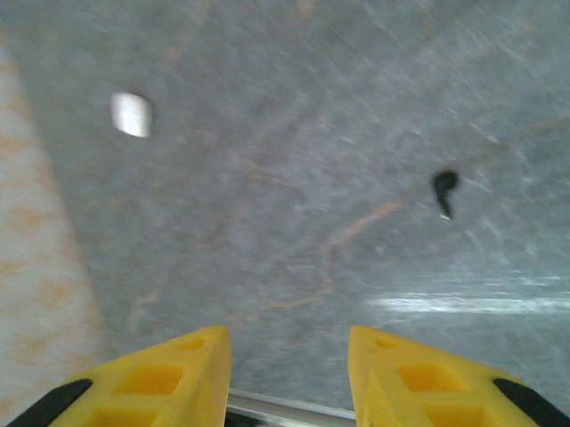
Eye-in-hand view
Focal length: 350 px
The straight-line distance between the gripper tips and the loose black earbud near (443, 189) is 188mm.
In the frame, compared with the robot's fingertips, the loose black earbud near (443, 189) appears higher.
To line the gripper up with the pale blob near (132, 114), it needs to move 177mm left.
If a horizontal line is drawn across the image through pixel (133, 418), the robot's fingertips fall above it.
